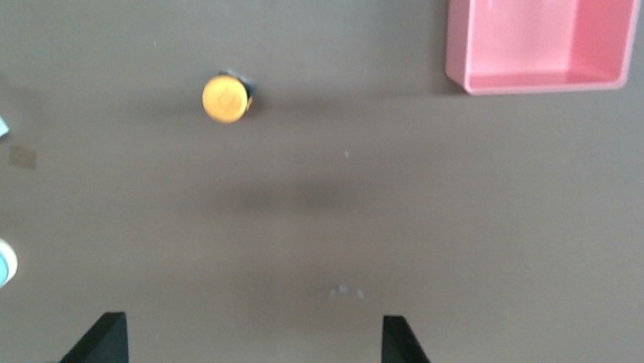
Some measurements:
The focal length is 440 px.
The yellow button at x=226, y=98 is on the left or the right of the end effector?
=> Left.
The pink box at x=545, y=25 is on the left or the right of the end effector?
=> Right.
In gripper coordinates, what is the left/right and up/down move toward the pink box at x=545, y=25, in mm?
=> Right 275 mm / up 171 mm.
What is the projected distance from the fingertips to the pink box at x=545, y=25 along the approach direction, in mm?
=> 291 mm.
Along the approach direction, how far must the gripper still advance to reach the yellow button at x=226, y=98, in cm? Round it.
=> 23 cm.
